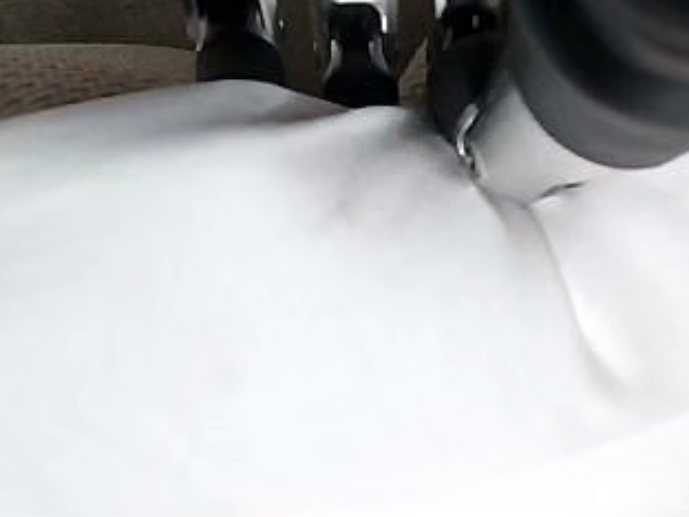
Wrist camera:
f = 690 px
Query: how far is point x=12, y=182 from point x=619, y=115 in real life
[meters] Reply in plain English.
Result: Just about 0.098m.
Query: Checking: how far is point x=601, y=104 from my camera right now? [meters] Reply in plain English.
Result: Looks like 0.076m.
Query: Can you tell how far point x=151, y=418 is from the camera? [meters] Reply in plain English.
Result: 0.128m or so.
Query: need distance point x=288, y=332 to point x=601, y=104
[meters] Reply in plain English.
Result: Around 0.070m.
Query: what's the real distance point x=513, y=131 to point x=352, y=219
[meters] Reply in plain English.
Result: Roughly 0.032m.
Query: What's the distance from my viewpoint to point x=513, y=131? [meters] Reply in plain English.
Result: Around 0.106m.
